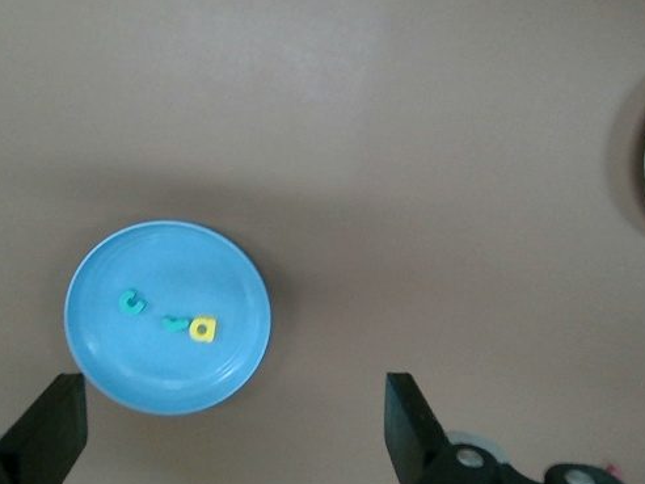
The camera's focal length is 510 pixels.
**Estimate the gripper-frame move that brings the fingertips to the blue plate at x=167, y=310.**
9.3cm to the left, then 8.8cm down, then 34.3cm forward.

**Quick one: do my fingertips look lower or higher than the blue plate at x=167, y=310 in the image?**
Lower.

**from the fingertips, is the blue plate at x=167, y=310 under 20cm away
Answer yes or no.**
No.

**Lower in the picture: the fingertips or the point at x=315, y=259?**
The fingertips.

